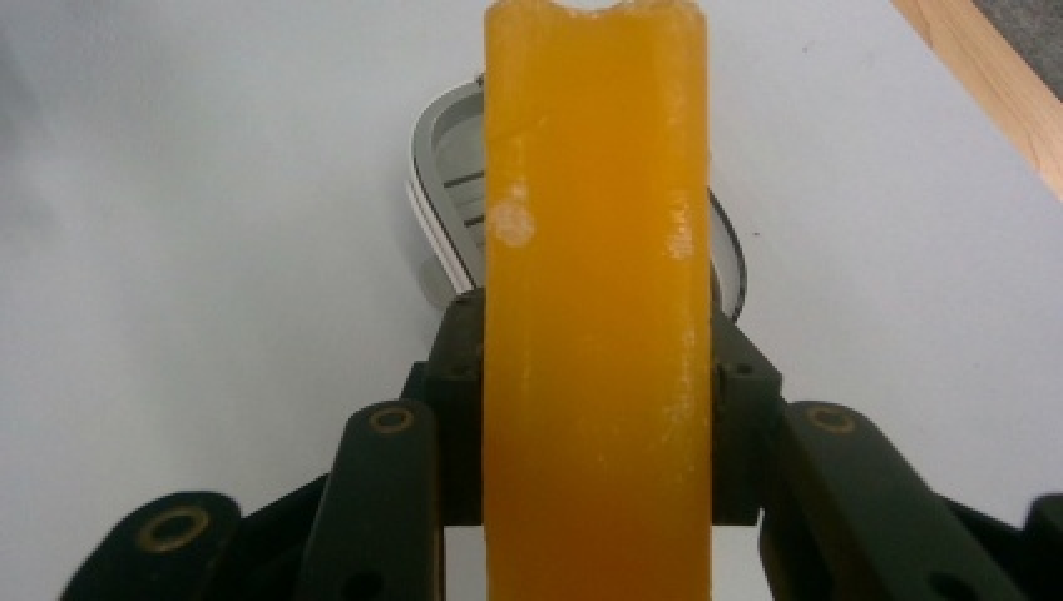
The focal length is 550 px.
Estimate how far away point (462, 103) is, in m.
0.194
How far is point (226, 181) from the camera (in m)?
0.234
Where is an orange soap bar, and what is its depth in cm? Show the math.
Location: (595, 126)
Edges: (487, 300), (708, 300)
Span in the image = 708 - 487 = 221 px
Actual span ~ 3.0 cm
Distance = focal length * actual span / span in the image = 550 * 3.0 / 221 = 7.5 cm
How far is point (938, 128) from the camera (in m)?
0.247
